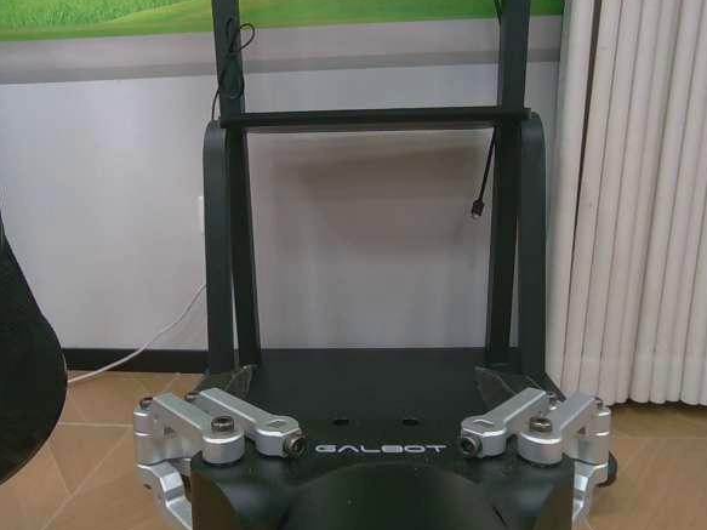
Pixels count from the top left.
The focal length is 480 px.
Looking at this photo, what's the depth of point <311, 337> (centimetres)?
113.5 cm
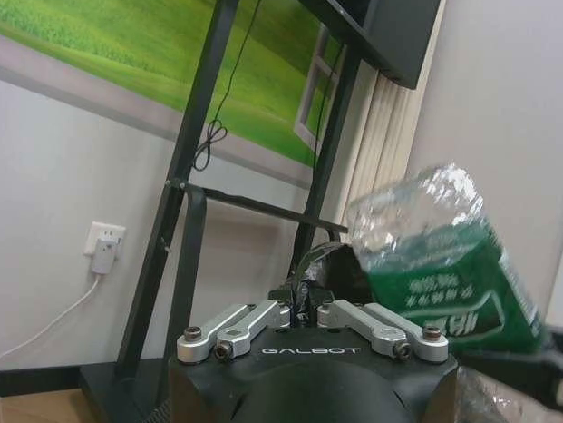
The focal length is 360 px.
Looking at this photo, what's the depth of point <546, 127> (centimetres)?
122.2 cm
